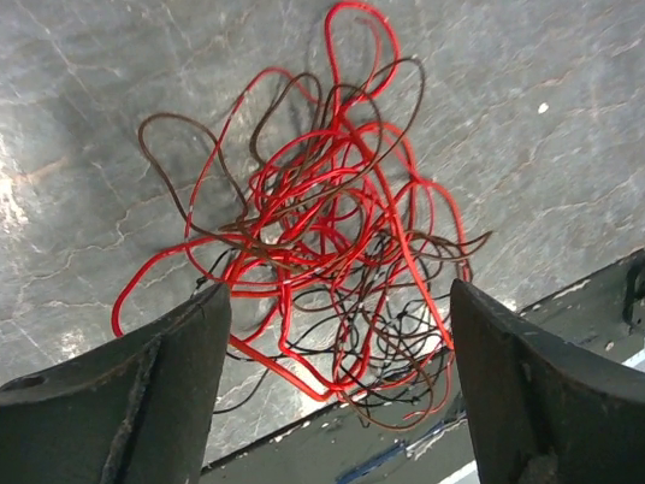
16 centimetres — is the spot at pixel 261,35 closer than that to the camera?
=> Nope
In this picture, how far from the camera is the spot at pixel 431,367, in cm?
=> 33.1 centimetres
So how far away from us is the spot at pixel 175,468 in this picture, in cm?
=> 10.2 centimetres
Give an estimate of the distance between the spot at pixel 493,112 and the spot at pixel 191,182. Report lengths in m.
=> 0.190 metres
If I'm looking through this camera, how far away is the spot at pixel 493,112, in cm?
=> 29.1 centimetres
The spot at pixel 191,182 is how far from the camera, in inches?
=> 8.8 inches
